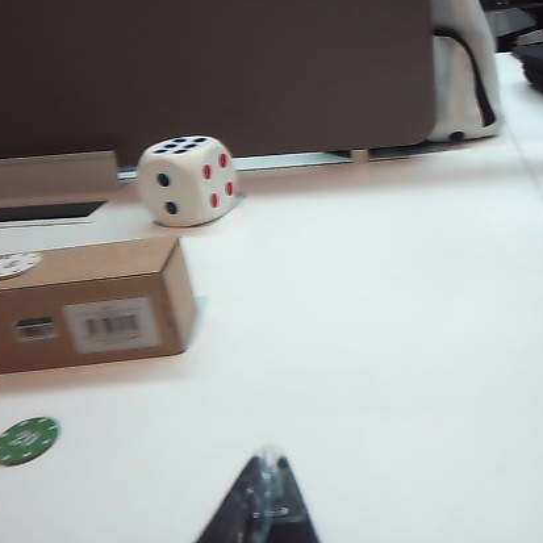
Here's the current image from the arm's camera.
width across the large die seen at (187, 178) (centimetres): 10.6
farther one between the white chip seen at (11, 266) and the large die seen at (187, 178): large die
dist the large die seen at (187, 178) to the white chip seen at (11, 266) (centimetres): 21.9
